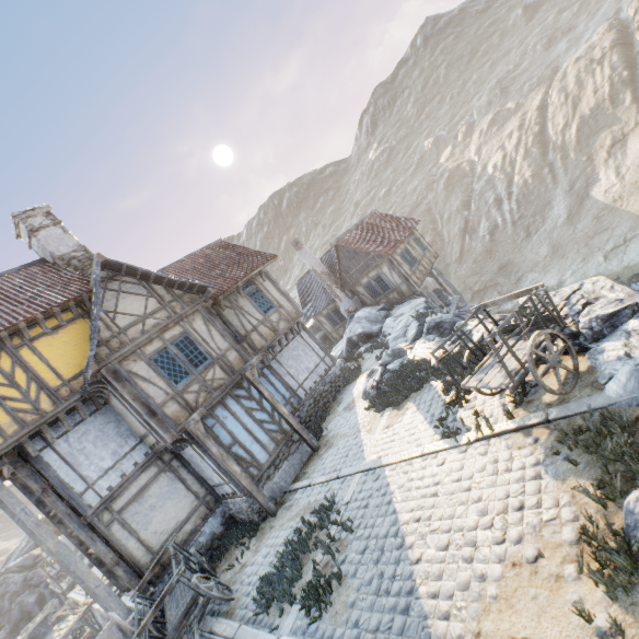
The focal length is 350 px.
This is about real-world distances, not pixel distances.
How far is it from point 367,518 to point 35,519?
954cm

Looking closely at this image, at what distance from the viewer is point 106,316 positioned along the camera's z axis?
11.4 m

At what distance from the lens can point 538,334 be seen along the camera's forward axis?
249 inches

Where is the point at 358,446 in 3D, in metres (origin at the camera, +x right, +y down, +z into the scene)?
(1.20, 3.90, 10.90)

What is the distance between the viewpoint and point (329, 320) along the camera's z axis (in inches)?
1102

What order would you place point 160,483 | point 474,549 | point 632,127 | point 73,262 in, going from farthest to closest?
point 632,127 > point 73,262 > point 160,483 > point 474,549

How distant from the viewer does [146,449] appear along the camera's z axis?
12.5 meters

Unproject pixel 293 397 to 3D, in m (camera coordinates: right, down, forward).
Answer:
(-1.14, 3.48, 15.87)

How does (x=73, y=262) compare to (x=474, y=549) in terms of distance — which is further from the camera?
(x=73, y=262)

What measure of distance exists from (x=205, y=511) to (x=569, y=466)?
38.4 ft

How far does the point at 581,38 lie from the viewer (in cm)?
4773

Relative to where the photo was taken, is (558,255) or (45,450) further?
(558,255)

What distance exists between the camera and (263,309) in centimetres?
1625

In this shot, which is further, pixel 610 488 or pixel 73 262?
pixel 73 262

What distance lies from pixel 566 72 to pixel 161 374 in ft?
192

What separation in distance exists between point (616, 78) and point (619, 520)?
49407 millimetres

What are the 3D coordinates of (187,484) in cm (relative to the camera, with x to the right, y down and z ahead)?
(-467, 583, 1273)

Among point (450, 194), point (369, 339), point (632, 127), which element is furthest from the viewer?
point (450, 194)

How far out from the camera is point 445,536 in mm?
5878

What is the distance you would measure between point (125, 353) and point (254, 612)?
782 cm

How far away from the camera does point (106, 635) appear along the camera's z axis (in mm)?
14251

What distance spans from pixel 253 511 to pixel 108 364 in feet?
21.3

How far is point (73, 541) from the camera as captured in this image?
41.3ft
